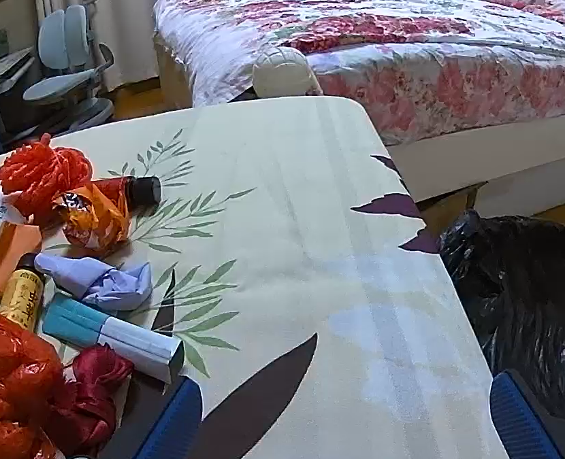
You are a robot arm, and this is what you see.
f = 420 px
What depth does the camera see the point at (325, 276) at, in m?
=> 0.219
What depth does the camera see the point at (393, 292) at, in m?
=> 0.206
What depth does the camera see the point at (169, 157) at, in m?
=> 0.349
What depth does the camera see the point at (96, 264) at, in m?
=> 0.208
